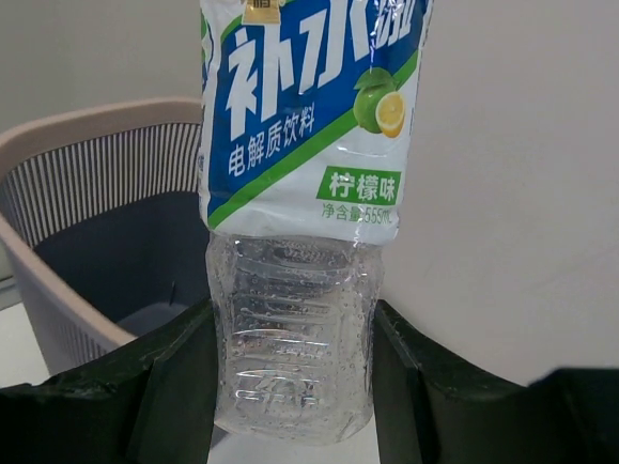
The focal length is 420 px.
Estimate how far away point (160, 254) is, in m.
0.503
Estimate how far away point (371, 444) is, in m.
0.557
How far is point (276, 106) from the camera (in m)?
0.105
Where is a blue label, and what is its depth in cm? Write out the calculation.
Position in the image: (289, 75)
Edges: (259, 26), (330, 122)
Size in pixels = sqrt((330 - 259)**2 + (122 - 26)**2) = 119 px
Physical size ~ 2.9 cm
Distance from the camera = focal length * physical size / size in pixels = 420 * 2.9 / 119 = 10.2 cm
